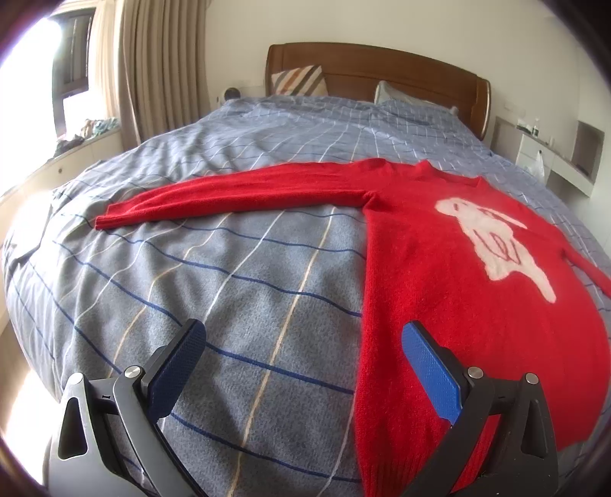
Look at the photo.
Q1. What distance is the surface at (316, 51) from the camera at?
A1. 1.308 m.

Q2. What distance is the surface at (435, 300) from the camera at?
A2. 0.142 m.

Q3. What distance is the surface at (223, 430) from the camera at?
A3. 0.090 m.

